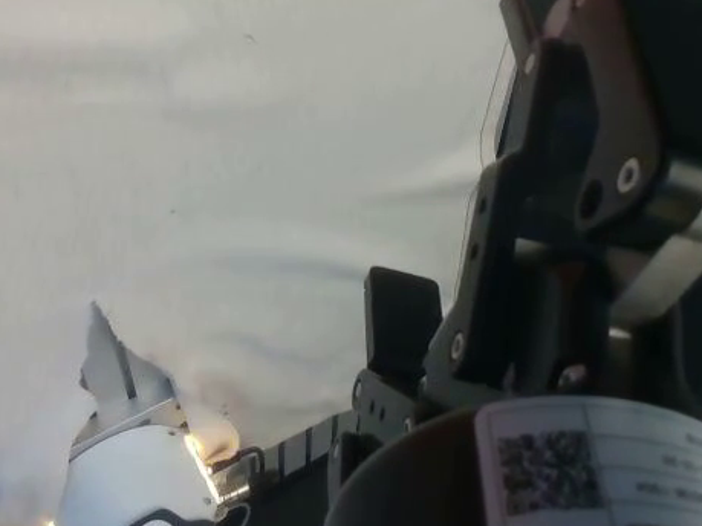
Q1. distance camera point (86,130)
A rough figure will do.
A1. About 63 cm

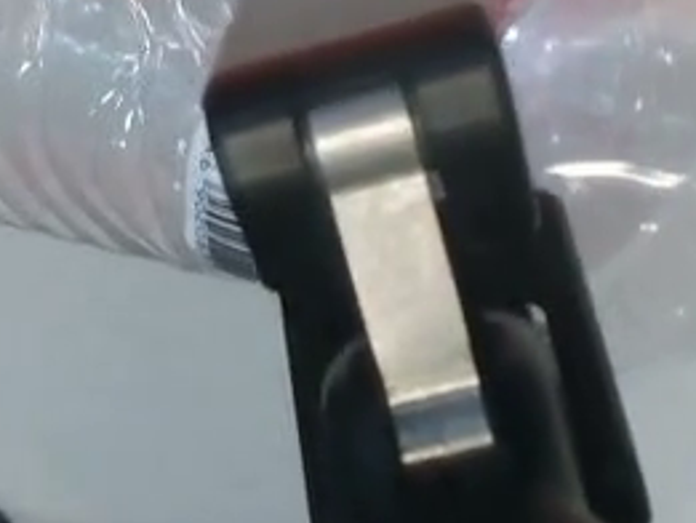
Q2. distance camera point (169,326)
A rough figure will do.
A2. About 68 cm

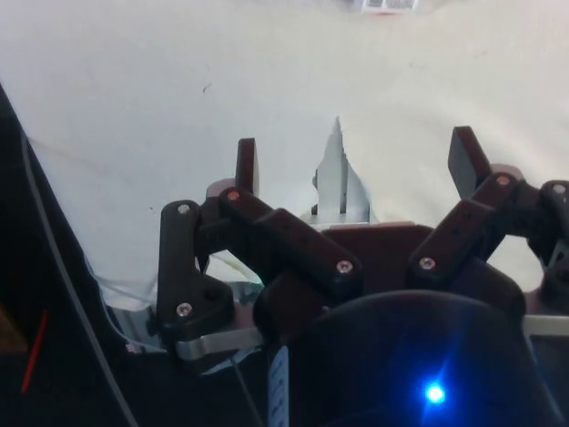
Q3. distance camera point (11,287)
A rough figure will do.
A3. About 107 cm

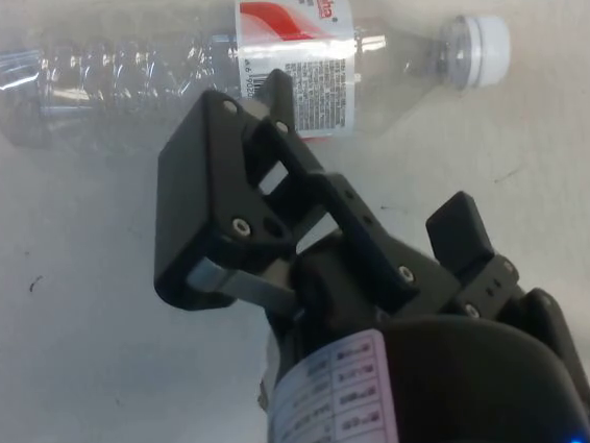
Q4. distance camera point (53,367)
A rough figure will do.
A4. About 45 cm

